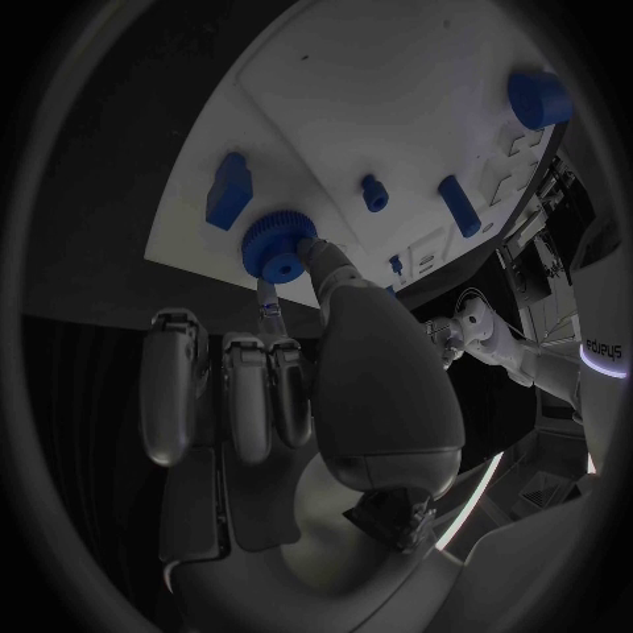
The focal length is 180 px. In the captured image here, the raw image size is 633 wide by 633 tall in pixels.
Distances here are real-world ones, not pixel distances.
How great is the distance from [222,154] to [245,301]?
0.509 feet

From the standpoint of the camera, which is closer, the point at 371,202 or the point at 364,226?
the point at 371,202

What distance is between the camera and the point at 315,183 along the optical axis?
101 millimetres

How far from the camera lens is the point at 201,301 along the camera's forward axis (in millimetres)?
177

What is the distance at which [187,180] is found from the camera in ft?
0.23

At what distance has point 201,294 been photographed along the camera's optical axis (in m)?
0.17

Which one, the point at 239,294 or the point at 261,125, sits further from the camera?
the point at 239,294

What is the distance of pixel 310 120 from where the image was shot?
5.7cm

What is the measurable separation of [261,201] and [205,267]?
7.0 centimetres

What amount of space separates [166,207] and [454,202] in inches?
7.49

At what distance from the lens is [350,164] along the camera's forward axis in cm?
8.0

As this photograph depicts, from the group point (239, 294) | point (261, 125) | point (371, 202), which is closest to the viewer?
point (261, 125)

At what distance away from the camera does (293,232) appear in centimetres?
11.9

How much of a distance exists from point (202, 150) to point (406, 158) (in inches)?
4.39

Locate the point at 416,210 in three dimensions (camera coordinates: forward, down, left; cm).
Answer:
(12.3, -7.1, -8.7)

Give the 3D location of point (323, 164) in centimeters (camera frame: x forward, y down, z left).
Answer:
(7.7, -6.1, -0.6)

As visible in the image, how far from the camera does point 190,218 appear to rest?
0.293 ft

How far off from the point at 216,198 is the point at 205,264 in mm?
77

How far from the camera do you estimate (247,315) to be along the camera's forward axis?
0.801 ft

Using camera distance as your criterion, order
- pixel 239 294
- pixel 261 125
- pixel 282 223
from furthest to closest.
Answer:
pixel 239 294 > pixel 282 223 > pixel 261 125

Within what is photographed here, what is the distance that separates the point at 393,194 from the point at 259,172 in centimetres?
8.8

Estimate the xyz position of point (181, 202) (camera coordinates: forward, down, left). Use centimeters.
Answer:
(7.8, -5.3, 7.6)

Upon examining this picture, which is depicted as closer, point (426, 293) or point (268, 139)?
point (268, 139)
